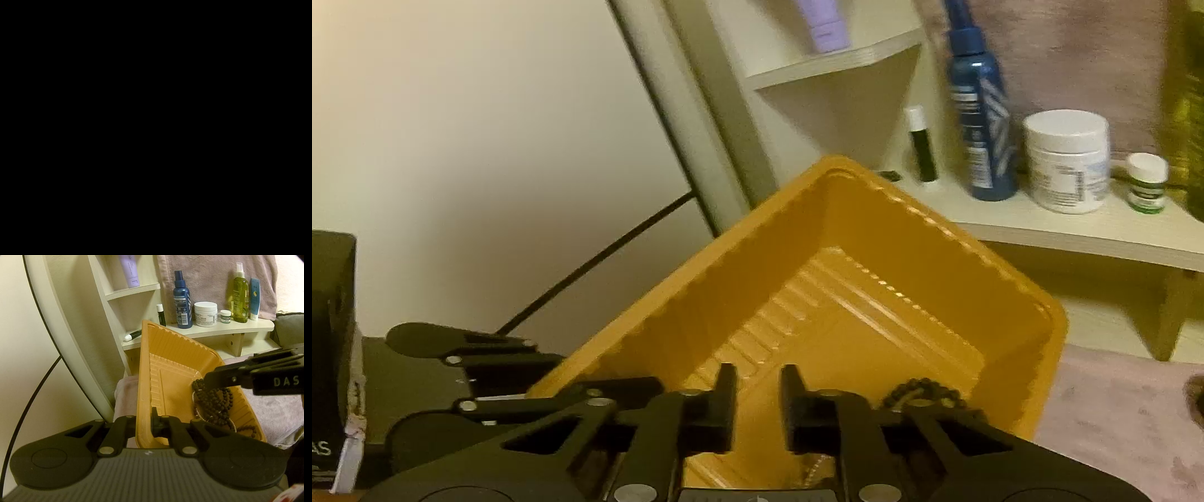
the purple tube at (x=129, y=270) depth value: 24.4 centimeters
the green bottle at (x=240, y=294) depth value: 27.4 centimeters
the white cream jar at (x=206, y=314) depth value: 30.4 centimeters
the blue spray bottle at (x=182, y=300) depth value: 29.3 centimeters
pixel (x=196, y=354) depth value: 32.5 centimeters
